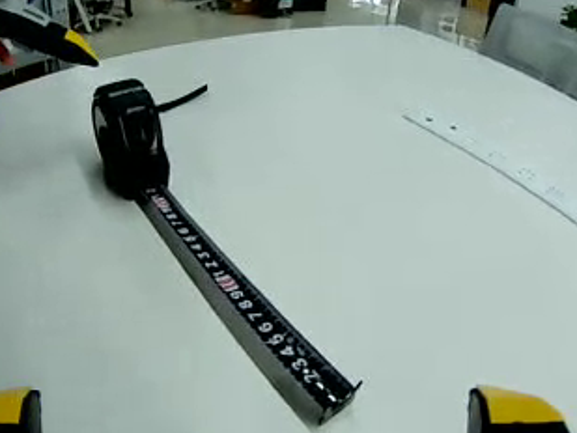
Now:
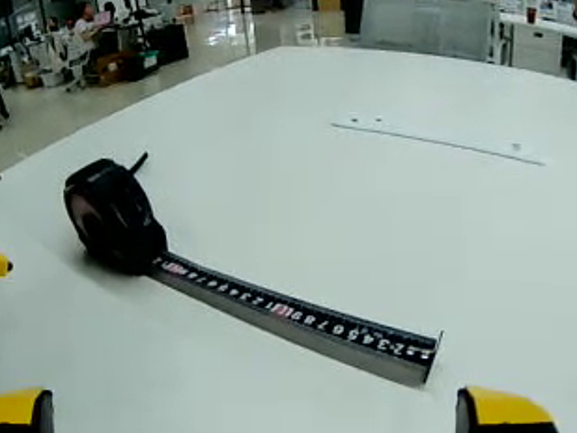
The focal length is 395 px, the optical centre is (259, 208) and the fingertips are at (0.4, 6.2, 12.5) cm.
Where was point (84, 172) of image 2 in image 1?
[110, 87]
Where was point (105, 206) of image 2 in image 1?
[115, 123]
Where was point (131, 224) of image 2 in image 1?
[133, 148]
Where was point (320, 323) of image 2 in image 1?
[252, 313]
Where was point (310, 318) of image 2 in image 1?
[247, 303]
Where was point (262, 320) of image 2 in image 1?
[206, 285]
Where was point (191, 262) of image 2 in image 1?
[178, 203]
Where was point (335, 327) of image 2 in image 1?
[264, 323]
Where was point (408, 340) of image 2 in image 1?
[326, 372]
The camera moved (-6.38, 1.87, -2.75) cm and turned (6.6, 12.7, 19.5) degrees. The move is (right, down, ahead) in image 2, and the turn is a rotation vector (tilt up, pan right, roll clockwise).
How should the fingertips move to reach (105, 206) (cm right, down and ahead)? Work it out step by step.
Match in image 1: (115, 123)
Lens distortion: small
With the camera's turn undone = (115, 123) rotated by (-6.6, -12.7, -19.5) degrees = (-6, 236)
Shift in x = -6 − 105 = -111 px
Pixels from centre = -6 − 259 = -265 px
Depth = (focal length × move right − pixels from centre × move ahead) ÷ shift = (395 × (-6.38) − (-265) × (-2.75)) ÷ (-111) = (-2520.1 − 728.75) ÷ (-111) = -3248.85 ÷ (-111) = 29.3 cm
Right of the camera ≈ -12.1 cm
Down from the camera ≈ -0.2 cm
Offset = (right, down, depth) − fingertips = (-12.1, -0.2, 29.3) − (0.4, 6.2, 12.5) = (-12.5, -6.4, 16.8) cm
Between the fingers? no
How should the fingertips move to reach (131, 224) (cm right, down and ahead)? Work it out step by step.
Match in image 1: (133, 148)
Lens distortion: small
With the camera's turn undone = (133, 148) rotated by (-6.6, -12.7, -19.5) degrees = (23, 255)
Shift in x = 23 − 131 = -108 px
Pixels from centre = 23 − 259 = -236 px
Depth = (focal length × move right − pixels from centre × move ahead) ÷ shift = (395 × (-6.38) − (-236) × (-2.75)) ÷ (-108) = (-2520.1 − 649) ÷ (-108) = -3169.1 ÷ (-108) = 29.3 cm
Right of the camera ≈ -9.9 cm
Down from the camera ≈ 1.3 cm
Offset = (right, down, depth) − fingertips = (-9.9, 1.3, 29.3) − (0.4, 6.2, 12.5) = (-10.3, -4.9, 16.8) cm
Between the fingers? no
